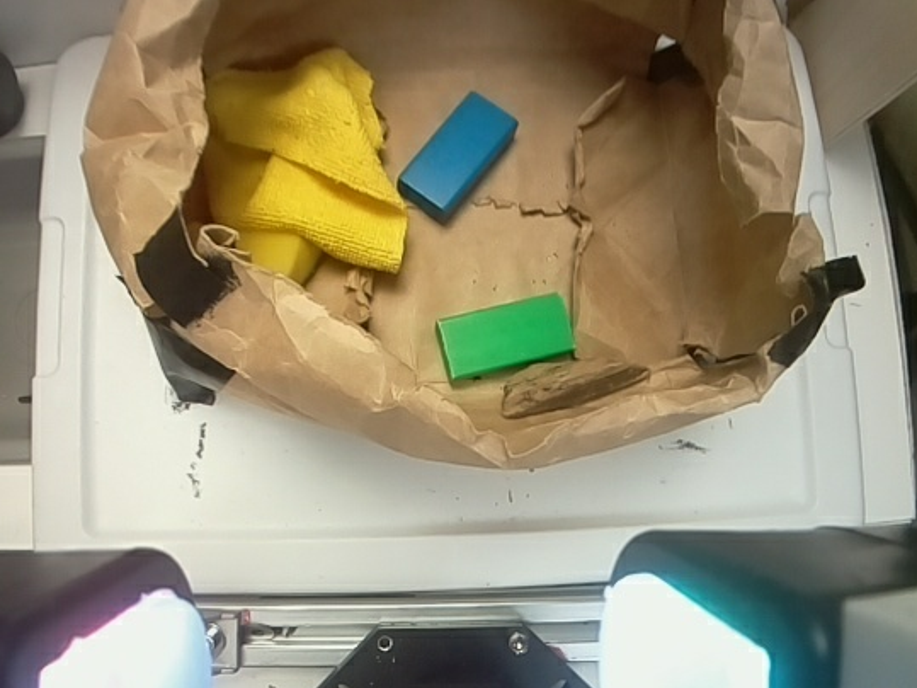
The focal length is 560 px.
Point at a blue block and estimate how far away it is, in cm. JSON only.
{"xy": [458, 152], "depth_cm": 27.0}
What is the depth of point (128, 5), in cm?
17.8
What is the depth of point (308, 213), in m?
0.248
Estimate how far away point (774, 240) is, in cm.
19.3
